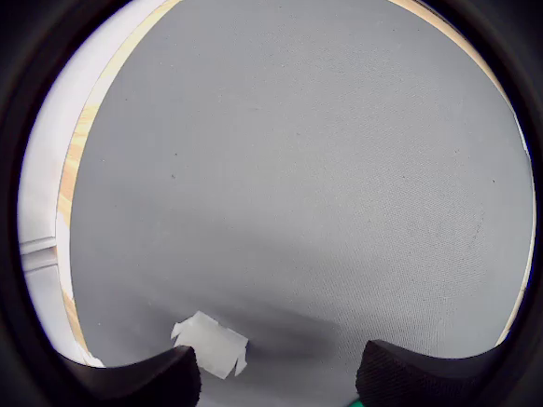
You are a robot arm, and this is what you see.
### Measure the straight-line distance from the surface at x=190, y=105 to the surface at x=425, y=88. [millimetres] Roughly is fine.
112 millimeters

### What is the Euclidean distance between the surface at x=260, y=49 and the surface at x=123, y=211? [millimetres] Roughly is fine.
99 millimeters

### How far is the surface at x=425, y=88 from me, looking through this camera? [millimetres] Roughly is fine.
91 millimeters

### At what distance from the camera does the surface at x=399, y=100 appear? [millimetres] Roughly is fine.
92 millimeters

